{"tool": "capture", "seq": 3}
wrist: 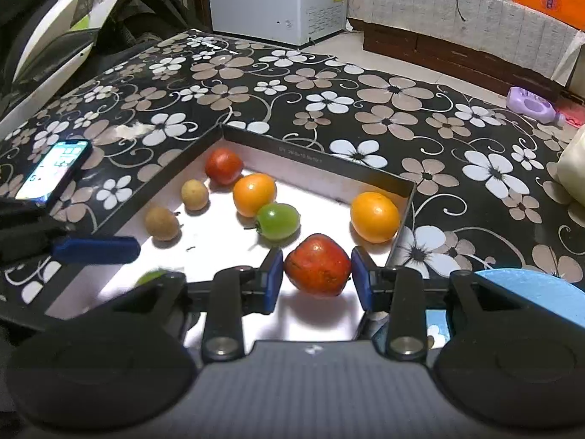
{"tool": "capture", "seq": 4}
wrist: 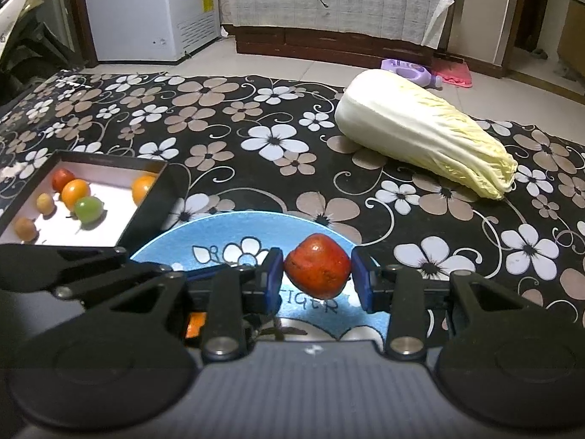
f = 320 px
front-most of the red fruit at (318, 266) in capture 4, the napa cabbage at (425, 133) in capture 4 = red fruit
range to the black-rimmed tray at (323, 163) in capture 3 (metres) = 0.240
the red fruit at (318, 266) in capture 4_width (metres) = 0.028
